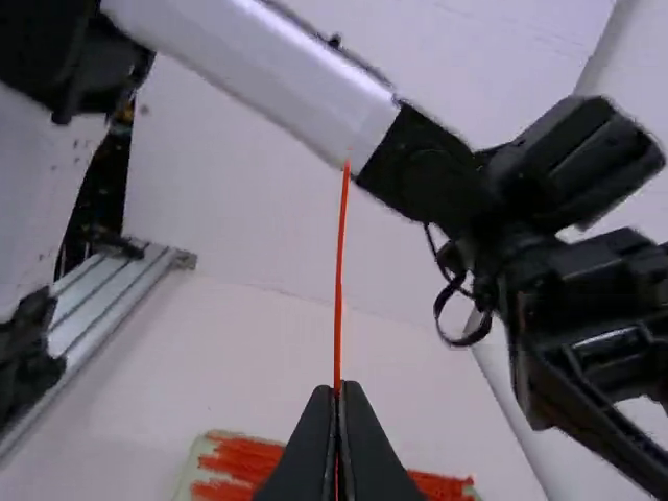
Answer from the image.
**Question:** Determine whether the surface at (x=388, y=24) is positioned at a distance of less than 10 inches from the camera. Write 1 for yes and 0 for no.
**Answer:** 0

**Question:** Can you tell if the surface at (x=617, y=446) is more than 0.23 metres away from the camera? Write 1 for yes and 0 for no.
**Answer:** 0

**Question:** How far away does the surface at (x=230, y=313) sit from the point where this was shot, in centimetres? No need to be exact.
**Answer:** 76 centimetres.

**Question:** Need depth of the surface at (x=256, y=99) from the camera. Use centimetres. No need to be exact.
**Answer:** 24 centimetres.

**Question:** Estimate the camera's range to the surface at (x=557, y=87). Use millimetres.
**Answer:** 746 millimetres.

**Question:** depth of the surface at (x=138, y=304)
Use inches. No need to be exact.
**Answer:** 27 inches.

